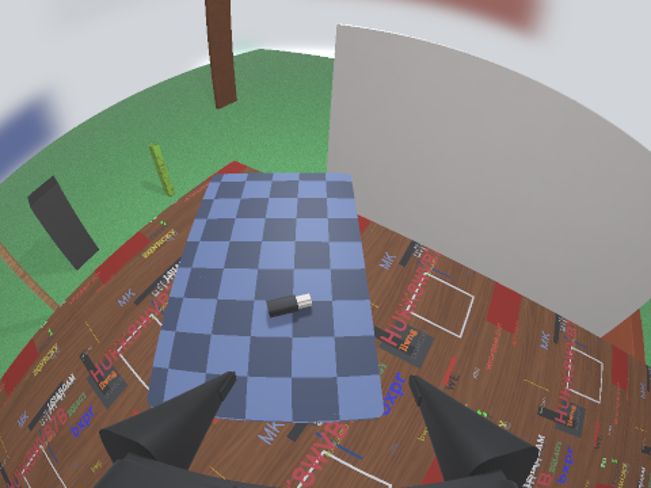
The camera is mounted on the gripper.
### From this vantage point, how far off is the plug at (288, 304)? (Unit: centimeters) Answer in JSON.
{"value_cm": 28.9}

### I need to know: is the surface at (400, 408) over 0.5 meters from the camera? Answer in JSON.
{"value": false}

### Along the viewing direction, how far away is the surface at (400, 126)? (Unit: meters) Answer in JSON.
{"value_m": 0.622}

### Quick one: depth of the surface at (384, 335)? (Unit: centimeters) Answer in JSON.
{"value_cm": 28.3}

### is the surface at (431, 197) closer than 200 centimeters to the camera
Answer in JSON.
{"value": true}

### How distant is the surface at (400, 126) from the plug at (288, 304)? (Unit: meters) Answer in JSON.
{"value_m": 0.519}

